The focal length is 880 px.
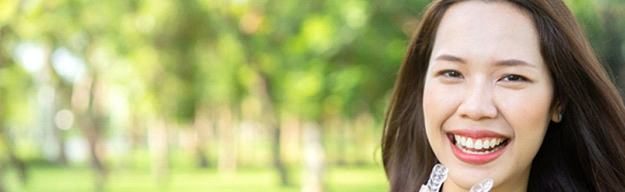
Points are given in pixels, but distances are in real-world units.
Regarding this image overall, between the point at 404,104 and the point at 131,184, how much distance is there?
30.0 m

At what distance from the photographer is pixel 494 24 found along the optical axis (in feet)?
6.64

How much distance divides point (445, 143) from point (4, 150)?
56.1 feet

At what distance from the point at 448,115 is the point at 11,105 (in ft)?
87.4

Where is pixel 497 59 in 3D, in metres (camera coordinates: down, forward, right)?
(-0.08, 1.98, 0.42)

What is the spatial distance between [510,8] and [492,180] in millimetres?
407

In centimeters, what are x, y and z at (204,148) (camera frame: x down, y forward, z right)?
(242, 4075, -500)

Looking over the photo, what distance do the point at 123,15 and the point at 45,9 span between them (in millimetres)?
1731

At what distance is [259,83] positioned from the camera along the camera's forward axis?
20.6 meters

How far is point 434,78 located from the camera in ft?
6.89

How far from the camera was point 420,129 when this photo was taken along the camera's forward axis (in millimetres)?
2471

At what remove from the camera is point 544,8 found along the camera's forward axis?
2070 mm

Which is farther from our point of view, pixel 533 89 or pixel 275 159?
pixel 275 159

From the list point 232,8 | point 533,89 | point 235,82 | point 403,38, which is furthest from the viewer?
point 235,82

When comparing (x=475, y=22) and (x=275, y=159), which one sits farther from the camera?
(x=275, y=159)

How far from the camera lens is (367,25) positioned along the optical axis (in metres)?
12.8

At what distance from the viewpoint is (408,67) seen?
2391 mm

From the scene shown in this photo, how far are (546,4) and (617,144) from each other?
0.41m

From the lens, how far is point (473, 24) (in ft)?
6.71

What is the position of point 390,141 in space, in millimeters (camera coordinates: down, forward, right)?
(137, 2629, 233)

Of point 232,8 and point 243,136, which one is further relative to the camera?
point 243,136

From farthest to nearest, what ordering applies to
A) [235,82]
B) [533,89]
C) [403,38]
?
1. [235,82]
2. [403,38]
3. [533,89]

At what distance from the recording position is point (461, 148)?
2051mm
